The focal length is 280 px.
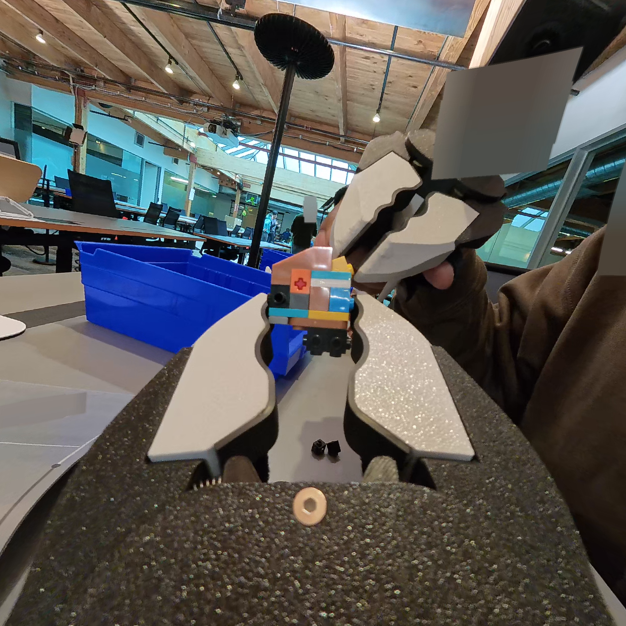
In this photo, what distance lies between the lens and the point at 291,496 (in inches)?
1.99

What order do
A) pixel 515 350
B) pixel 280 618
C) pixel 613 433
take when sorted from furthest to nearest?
pixel 515 350
pixel 613 433
pixel 280 618

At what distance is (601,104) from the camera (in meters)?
2.396

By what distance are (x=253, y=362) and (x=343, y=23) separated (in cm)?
435.5

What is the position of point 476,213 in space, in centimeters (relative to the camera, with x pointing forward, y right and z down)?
(15.9, 9.3, -5.7)

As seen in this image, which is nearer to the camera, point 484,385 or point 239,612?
point 239,612

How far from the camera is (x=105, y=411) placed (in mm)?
219

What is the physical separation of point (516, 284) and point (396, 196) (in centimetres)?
29.8

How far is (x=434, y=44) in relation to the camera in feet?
10.348

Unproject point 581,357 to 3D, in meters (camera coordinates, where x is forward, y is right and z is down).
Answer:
(0.254, 0.245, 0.040)

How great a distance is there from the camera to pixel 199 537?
0.149 ft

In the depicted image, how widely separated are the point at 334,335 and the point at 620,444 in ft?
0.840

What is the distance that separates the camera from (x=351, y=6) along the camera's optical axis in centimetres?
168.8

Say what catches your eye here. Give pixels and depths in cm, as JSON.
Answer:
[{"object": "grey table", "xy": [33, 379], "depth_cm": 24.3}]

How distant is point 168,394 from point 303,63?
190.5 centimetres

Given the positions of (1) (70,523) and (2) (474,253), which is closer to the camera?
(1) (70,523)

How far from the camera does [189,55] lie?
14.142ft

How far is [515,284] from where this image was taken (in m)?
0.359
